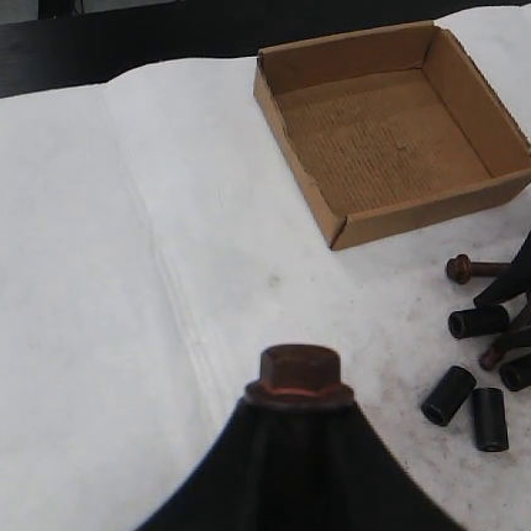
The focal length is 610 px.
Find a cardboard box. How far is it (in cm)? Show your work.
Location: (398, 138)
Edge pixels: (284, 154), (495, 94)
Apparent size = sqrt((495 - 284)**2 + (154 - 94)**2) = 219 px
Physical size ~ 16.6 cm
Depth = focal length * physical size / apparent size = 610 * 16.6 / 219 = 46.2 cm
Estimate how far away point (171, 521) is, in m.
0.074
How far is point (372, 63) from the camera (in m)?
0.488
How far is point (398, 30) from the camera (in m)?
0.470
